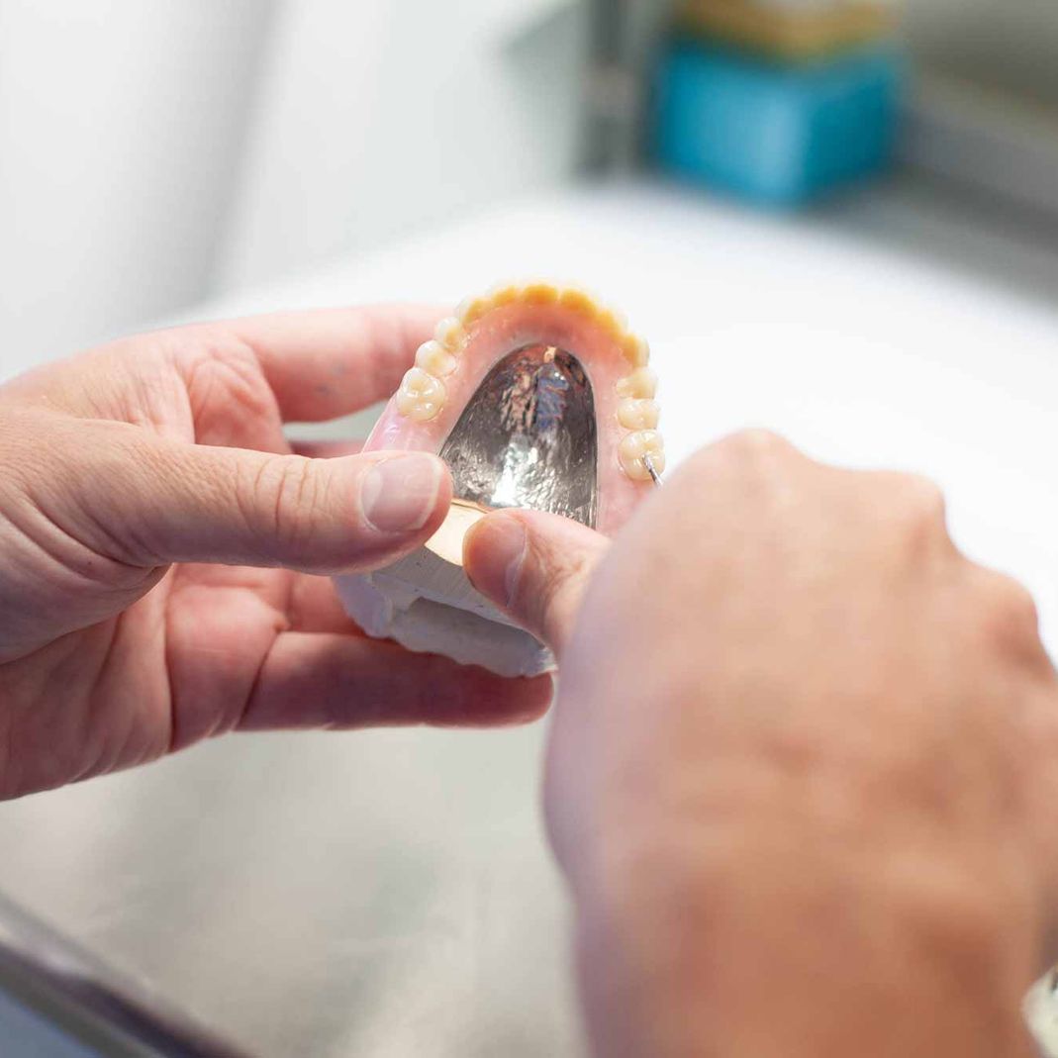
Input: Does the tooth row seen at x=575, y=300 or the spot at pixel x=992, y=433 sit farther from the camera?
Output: the spot at pixel x=992, y=433
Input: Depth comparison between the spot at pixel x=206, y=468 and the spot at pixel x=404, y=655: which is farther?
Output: the spot at pixel x=404, y=655
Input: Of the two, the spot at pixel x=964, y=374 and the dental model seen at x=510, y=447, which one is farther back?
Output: the spot at pixel x=964, y=374
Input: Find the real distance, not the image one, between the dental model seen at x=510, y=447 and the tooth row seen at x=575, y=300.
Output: approximately 42mm
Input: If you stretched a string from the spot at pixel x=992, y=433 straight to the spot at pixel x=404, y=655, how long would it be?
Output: approximately 260mm
